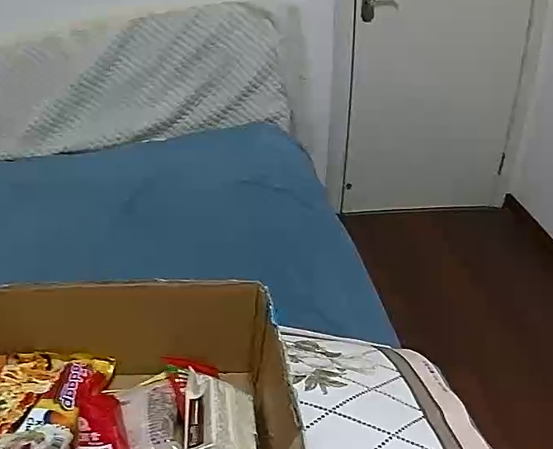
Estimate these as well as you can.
Depth-wise, the spot at pixel (35, 362) or the spot at pixel (533, 240): which comes first? Tell me briefly.

That would be the spot at pixel (35, 362).

Looking at this photo, is the spot at pixel (293, 11) farther from the camera than the spot at pixel (30, 290)? Reply YES or NO.

YES

How far back from the lens is the spot at pixel (148, 255)? A rough figure will do. Tell me briefly.

Close to 1178mm.

